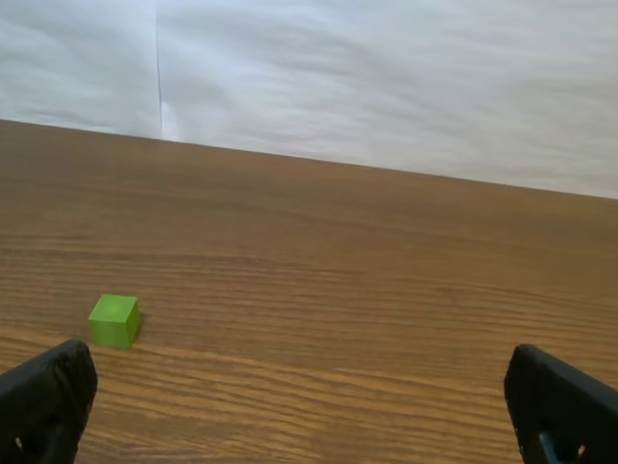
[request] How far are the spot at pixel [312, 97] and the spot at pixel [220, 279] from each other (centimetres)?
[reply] ~32.5 cm
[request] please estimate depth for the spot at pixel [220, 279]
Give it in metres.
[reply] 0.382 m, roughly.
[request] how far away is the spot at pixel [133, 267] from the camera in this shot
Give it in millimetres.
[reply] I'd say 380 mm.
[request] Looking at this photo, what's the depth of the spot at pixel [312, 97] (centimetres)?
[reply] 59.4 cm or so.
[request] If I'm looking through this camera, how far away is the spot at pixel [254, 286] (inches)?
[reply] Depth: 14.9 in.
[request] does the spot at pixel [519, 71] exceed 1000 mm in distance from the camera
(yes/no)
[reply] no
